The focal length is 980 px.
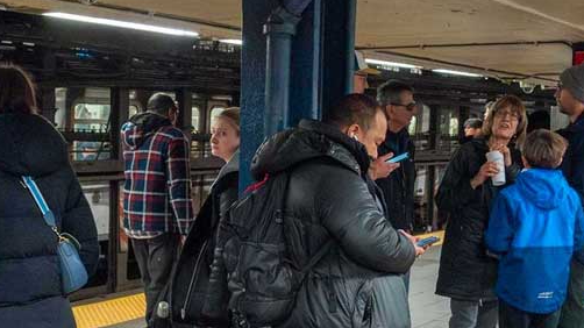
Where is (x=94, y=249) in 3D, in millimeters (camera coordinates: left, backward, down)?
(714, -3504, 308)

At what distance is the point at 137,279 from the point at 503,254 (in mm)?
4965

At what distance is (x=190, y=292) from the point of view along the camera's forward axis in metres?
3.67

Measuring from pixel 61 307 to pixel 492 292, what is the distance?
272cm

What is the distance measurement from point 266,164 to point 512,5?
3.68m

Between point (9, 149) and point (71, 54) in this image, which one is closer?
point (9, 149)

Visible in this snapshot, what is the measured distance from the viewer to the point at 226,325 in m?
3.52

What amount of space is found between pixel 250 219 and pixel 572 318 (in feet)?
8.43

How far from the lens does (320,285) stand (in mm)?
3115

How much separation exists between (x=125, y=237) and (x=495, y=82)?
8.68 metres

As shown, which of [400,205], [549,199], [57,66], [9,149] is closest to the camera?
[9,149]

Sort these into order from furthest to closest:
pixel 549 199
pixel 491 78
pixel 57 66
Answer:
pixel 491 78 > pixel 57 66 > pixel 549 199

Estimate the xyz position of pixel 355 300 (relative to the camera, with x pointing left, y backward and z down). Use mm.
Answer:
(-199, -3111, 433)

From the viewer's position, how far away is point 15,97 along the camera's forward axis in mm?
3258

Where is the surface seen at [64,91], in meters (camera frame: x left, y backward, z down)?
(1.76, -7.55, -0.56)

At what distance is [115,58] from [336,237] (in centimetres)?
517

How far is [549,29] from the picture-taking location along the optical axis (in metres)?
8.11

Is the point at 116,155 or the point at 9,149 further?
the point at 116,155

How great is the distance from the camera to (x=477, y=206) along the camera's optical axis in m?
5.20

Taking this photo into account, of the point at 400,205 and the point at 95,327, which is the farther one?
the point at 95,327

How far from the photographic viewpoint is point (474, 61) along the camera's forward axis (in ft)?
37.8

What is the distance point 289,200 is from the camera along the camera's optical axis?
125 inches

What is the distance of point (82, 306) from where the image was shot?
808cm
